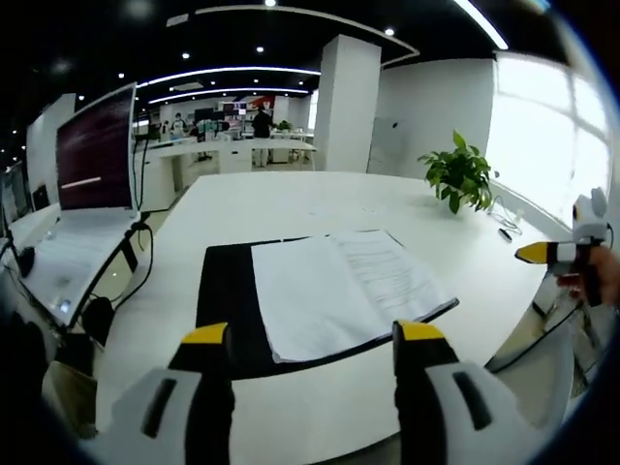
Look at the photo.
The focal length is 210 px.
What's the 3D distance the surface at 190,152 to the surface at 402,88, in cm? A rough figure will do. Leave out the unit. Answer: 352
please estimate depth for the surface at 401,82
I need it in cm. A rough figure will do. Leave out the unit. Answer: 269
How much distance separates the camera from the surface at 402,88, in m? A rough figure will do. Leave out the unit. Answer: 2.70
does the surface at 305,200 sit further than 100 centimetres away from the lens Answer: No
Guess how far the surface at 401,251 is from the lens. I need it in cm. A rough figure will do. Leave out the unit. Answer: 48
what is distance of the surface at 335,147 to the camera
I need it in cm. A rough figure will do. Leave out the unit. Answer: 276
